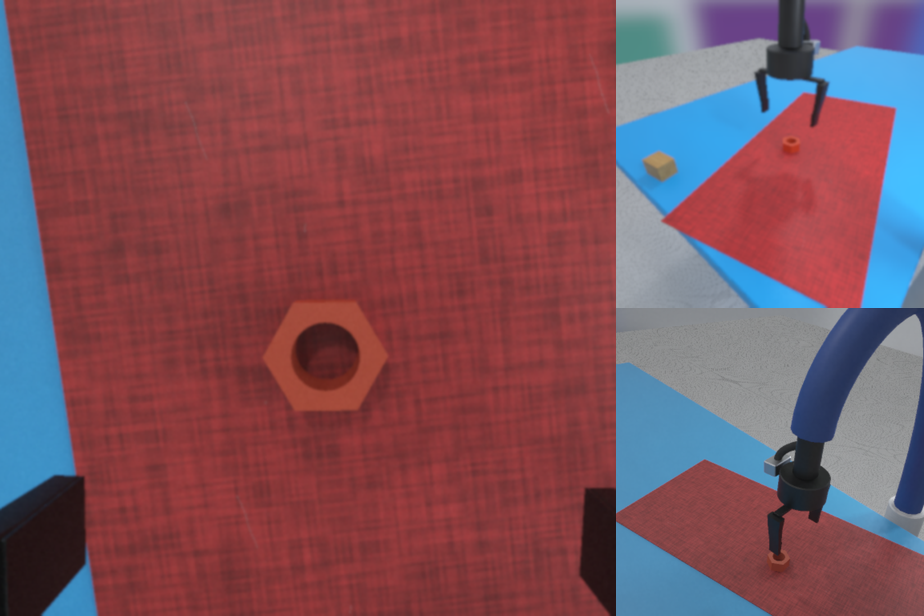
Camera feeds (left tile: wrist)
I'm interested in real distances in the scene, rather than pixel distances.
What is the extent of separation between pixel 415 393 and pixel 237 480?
0.079 m

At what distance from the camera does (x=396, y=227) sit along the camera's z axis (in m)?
0.199

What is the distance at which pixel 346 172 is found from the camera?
19.9 cm

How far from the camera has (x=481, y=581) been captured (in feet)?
0.678

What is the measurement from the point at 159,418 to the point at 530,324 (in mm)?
151

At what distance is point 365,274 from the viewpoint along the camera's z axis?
0.661ft

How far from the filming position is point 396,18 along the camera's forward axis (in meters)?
0.194

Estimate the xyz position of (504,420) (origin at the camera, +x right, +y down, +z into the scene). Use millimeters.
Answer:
(78, 45, 202)

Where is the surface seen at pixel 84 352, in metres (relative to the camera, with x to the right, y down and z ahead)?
(-0.087, 0.017, 0.210)

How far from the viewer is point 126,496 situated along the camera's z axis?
8.38 inches

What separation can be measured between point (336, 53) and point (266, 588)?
0.696ft

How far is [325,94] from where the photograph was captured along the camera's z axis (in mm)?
198

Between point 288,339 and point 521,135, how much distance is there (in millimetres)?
118

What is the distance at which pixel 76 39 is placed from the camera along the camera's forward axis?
20.2 centimetres

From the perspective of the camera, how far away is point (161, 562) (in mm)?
214

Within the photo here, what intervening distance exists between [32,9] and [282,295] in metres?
0.142

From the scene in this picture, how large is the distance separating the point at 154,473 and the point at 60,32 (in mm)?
172

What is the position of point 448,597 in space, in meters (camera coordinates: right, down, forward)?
(0.057, 0.117, 0.208)

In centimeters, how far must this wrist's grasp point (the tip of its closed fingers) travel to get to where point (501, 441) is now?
11.3
